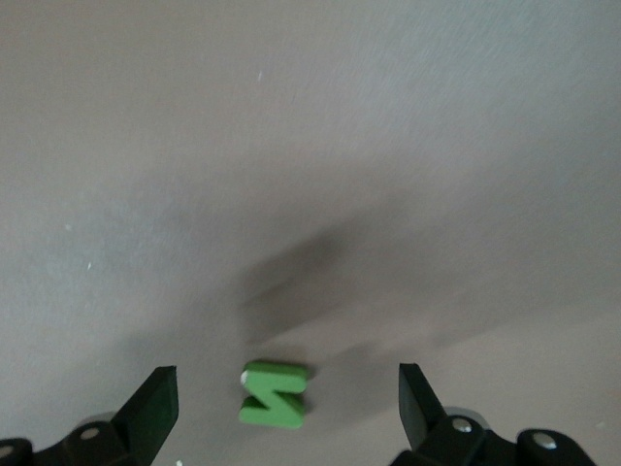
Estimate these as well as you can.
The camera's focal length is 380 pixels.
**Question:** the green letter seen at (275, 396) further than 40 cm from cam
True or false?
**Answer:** False.

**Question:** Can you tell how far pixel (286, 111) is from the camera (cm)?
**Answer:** 15.7

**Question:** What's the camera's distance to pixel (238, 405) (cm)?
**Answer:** 19.2

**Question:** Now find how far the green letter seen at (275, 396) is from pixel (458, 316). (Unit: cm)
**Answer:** 9.5

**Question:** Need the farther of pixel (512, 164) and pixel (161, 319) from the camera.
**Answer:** pixel (161, 319)

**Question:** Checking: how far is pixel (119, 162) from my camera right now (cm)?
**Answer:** 16.6

